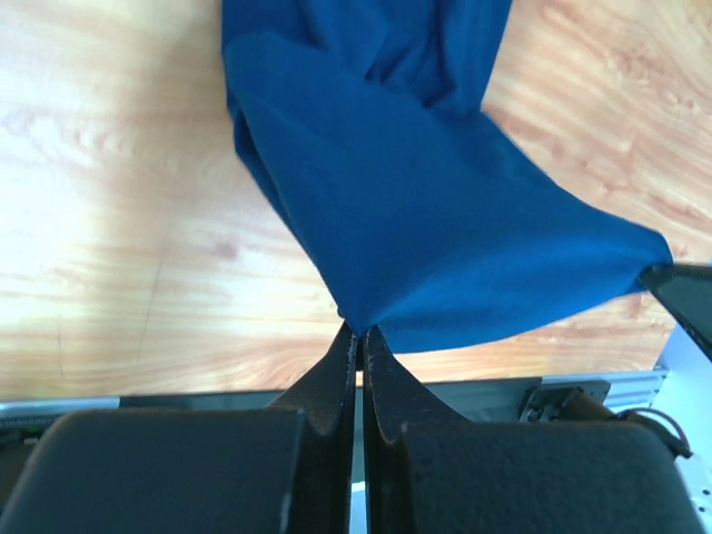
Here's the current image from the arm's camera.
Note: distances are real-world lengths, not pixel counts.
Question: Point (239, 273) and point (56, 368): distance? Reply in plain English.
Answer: Best guess: 12.9 cm.

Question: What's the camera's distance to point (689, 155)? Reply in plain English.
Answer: The camera is 54.3 cm from point (689, 155).

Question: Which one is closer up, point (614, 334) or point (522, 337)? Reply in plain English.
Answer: Point (522, 337) is nearer the lens.

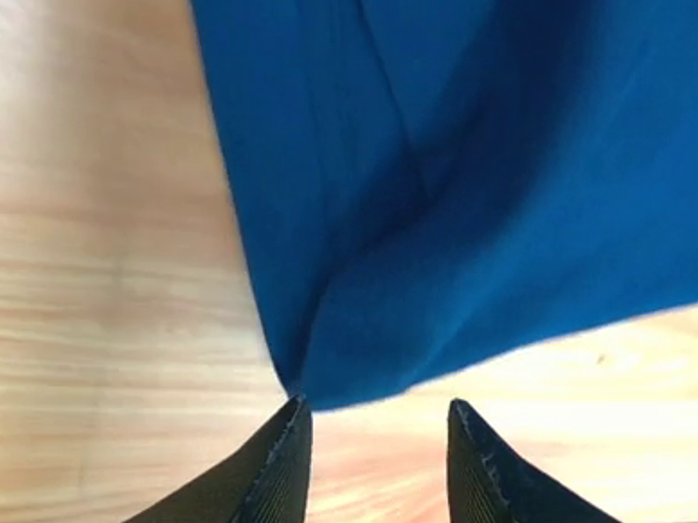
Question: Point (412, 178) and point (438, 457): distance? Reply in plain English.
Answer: Best guess: 9.4 cm.

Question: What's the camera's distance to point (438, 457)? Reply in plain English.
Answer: The camera is 20.6 cm from point (438, 457).

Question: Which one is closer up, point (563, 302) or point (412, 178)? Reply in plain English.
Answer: Point (412, 178) is nearer the lens.

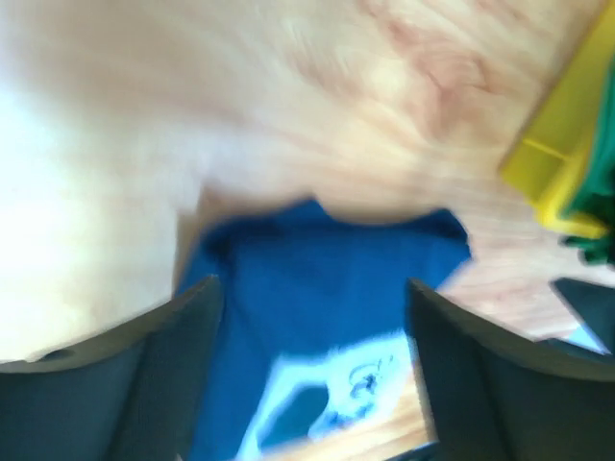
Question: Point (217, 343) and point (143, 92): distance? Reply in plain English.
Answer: Best guess: 14.0 cm.

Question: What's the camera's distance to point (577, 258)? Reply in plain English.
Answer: The camera is 51.9 cm from point (577, 258).

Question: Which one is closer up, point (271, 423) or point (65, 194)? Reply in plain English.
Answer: Point (65, 194) is nearer the lens.

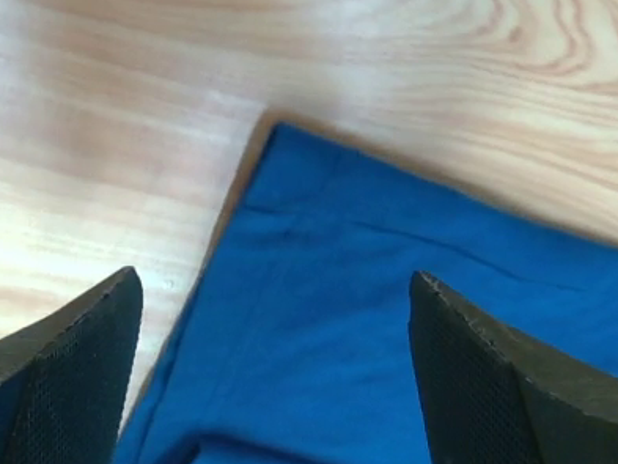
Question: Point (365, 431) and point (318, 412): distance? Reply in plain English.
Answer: Best guess: 3.2 cm.

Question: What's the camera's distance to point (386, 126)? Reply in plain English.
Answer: The camera is 17.3 cm from point (386, 126).

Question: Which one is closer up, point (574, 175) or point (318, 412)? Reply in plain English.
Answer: Point (574, 175) is nearer the lens.

